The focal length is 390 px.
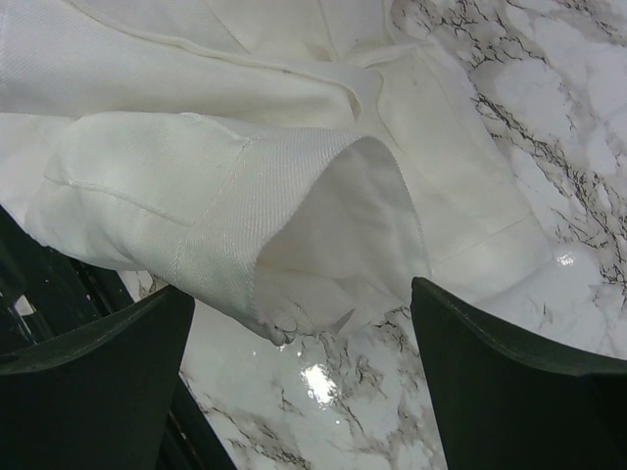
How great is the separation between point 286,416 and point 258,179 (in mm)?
227

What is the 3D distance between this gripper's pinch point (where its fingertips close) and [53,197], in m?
0.118

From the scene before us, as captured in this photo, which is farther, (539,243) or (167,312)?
(539,243)

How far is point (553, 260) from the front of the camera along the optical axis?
273 mm

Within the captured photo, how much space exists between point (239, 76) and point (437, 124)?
0.145 meters

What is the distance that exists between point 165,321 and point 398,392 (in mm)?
213

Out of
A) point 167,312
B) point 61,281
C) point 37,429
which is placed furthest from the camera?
point 61,281

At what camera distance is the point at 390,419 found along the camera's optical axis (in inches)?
11.11

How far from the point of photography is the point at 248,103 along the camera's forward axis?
23.5 centimetres

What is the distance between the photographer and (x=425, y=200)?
28.0 cm

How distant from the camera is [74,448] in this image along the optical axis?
0.076 m

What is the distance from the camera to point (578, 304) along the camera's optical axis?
0.892 ft

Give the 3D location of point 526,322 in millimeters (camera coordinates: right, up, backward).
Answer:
(152, -62, -275)

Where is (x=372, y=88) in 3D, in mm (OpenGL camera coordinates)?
(41, 107, -276)

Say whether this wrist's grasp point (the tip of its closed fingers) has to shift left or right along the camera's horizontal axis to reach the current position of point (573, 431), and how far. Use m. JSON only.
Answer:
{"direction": "right", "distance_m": 0.045}

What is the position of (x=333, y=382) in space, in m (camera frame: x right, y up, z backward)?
(0.013, -0.108, -0.285)

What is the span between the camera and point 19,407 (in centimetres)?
6.2

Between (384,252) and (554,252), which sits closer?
(384,252)

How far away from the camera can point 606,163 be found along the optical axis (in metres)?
0.271

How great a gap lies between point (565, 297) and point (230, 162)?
26.2 centimetres

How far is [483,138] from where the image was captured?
277 millimetres

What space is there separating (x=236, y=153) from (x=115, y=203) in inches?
2.08

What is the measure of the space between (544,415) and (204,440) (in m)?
0.294

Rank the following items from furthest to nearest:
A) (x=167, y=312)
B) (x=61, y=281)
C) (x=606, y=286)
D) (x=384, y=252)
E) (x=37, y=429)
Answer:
(x=61, y=281) → (x=606, y=286) → (x=384, y=252) → (x=167, y=312) → (x=37, y=429)

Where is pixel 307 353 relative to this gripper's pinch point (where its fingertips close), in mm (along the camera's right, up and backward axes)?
(-1, -68, -138)

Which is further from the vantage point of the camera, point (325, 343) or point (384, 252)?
point (325, 343)

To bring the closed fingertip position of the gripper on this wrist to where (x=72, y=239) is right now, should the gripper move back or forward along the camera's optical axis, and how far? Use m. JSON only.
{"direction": "forward", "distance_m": 0.026}
